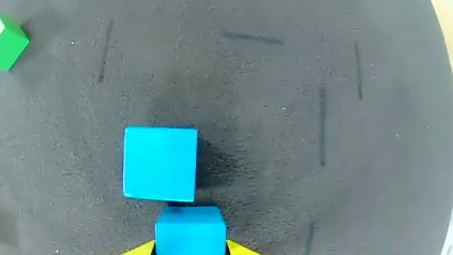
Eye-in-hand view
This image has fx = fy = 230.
Query: What does the blue cube at 160,158 measure across?
1) 3 inches 2) 2 inches 3) 4 inches 4) 1 inch
Result: 4) 1 inch
Query: Tell me the distance between the camera and the blue cube at 160,158.
1) 5 inches 2) 4 inches
Result: 2) 4 inches
